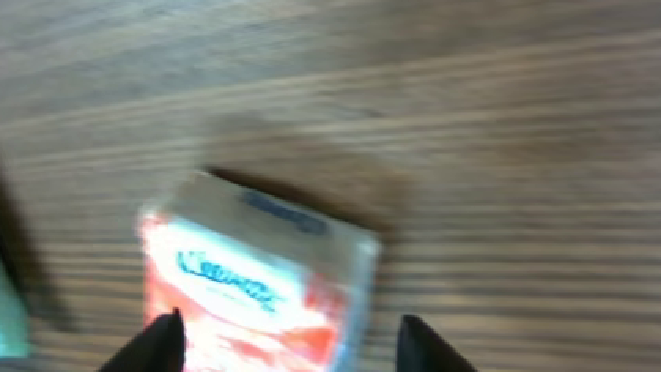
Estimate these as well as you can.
Say the depth of the surface at (658, 298).
Approximately 12 cm
Quick one: depth of the surface at (110, 10)?
Approximately 13 cm
depth of the surface at (293, 208)
Approximately 13 cm
Can you measure the surface at (521, 148) to the surface at (46, 19)?
Approximately 13 cm
Estimate the distance that separates the surface at (658, 298) and the surface at (592, 336).
Approximately 2 cm
Estimate the distance from the camera to the surface at (592, 336).
Approximately 13 cm
Tell me the distance from the viewpoint to the surface at (169, 41).
Approximately 13 cm
